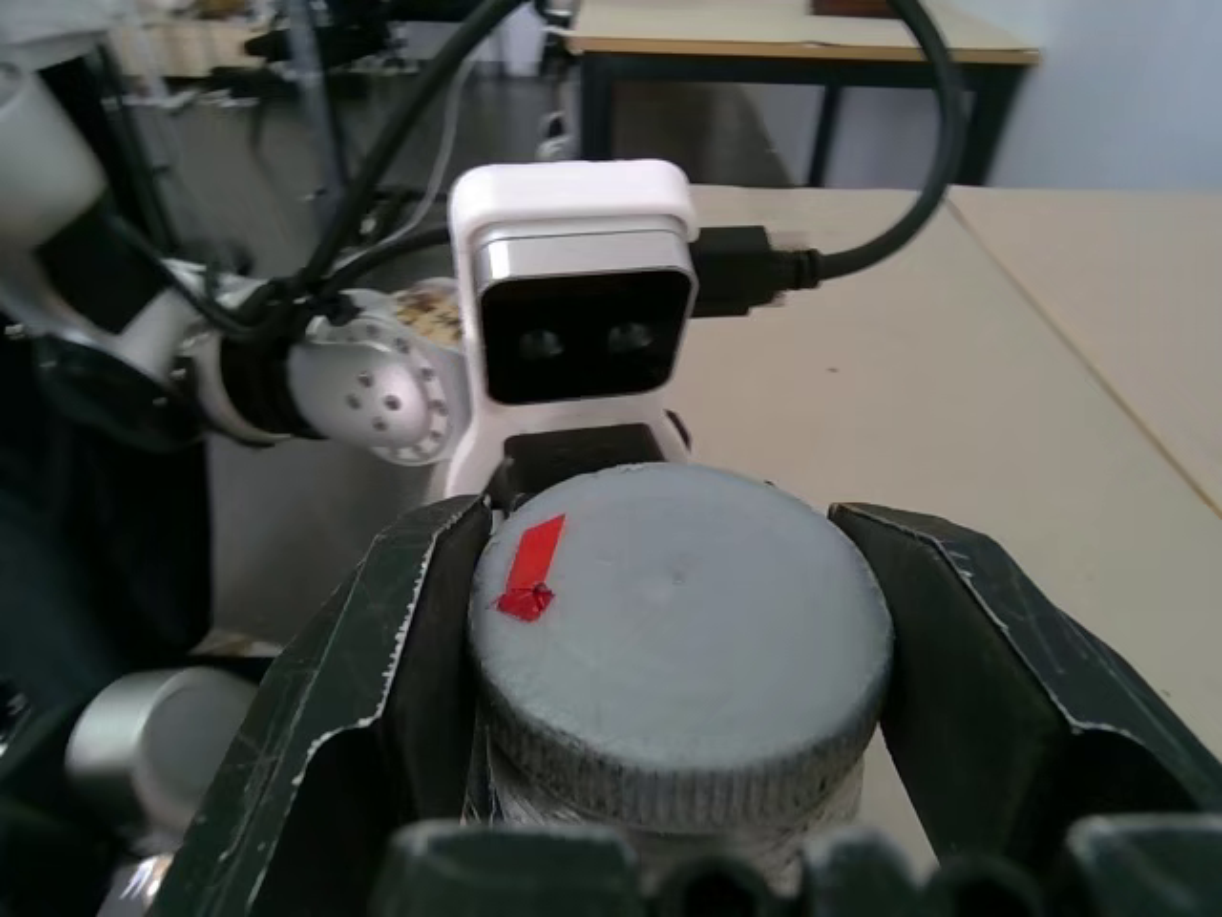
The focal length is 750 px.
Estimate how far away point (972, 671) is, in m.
0.068
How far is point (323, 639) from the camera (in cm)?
6.7
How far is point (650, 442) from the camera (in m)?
0.172
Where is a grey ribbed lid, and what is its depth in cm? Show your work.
Position in the image: (676, 661)
Opposite edges: (468, 616), (879, 714)
Apparent size = √((879 - 468)² + (714 - 616)²) = 423 px
Real size ≈ 4.3 cm
Distance = focal length · real size / apparent size = 750 · 4.3 / 423 = 7.6 cm
